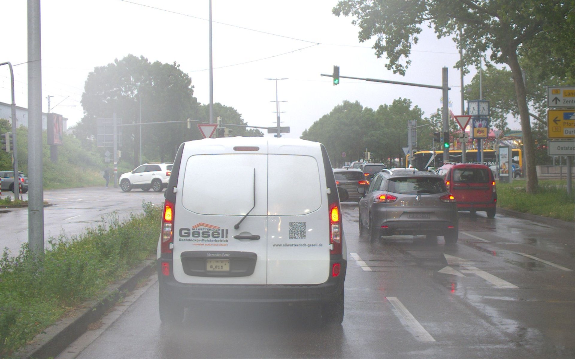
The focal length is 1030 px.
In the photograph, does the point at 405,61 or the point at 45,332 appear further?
the point at 405,61

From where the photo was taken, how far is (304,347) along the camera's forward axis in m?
8.79

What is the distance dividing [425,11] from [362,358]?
30.5m

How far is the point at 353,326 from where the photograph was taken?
8.95 metres

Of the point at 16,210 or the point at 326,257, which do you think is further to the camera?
the point at 16,210

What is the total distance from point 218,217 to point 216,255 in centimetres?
33

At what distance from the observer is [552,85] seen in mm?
33430

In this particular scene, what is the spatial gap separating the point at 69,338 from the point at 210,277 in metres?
1.34

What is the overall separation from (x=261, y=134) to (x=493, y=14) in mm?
33008

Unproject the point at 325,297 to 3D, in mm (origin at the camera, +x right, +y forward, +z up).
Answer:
(343, 8848, -1046)

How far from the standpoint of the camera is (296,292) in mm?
8847

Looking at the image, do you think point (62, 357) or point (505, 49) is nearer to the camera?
point (62, 357)

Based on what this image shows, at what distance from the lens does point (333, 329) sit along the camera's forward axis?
352 inches

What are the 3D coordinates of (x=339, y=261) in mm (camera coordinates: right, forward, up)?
(465, 8927, -746)

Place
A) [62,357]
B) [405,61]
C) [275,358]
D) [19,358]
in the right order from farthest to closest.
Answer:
[405,61] → [275,358] → [62,357] → [19,358]

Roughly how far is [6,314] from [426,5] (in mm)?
32199

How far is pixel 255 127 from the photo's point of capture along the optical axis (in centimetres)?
886

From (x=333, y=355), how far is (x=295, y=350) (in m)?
0.37

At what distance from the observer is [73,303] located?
31.7ft

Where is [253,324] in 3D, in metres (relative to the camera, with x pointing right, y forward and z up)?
(-0.28, 8.83, -1.27)

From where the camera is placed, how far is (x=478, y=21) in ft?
132

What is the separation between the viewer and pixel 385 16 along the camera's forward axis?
38213 mm

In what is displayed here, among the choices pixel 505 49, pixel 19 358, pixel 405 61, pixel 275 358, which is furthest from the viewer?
pixel 405 61
